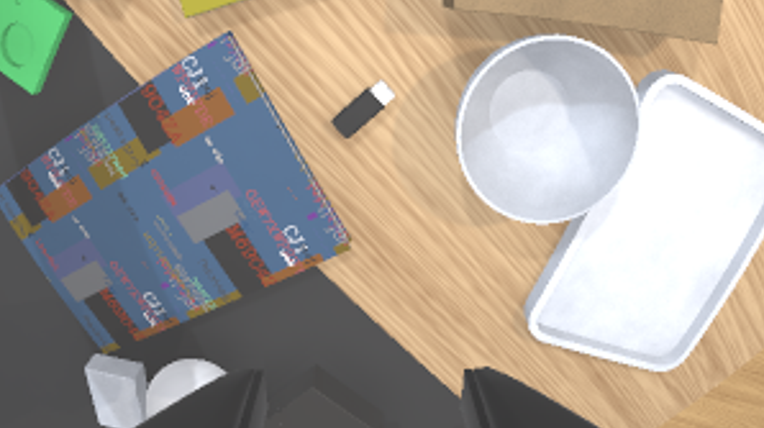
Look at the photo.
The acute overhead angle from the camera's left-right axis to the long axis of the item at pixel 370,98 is 41°.
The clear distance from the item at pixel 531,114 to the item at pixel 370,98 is 4.0 centimetres.
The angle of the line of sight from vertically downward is 24°.
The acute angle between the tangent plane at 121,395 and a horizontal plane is 1°.
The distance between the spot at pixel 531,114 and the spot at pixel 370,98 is 10.0 centimetres.
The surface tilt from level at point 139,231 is 0°.
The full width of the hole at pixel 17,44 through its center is 3.1 centimetres.
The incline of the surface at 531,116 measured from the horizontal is 0°.
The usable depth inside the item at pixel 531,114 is 5.0 centimetres.
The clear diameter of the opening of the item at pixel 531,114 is 10.0 centimetres.
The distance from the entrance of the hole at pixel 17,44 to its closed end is 0.7 centimetres.
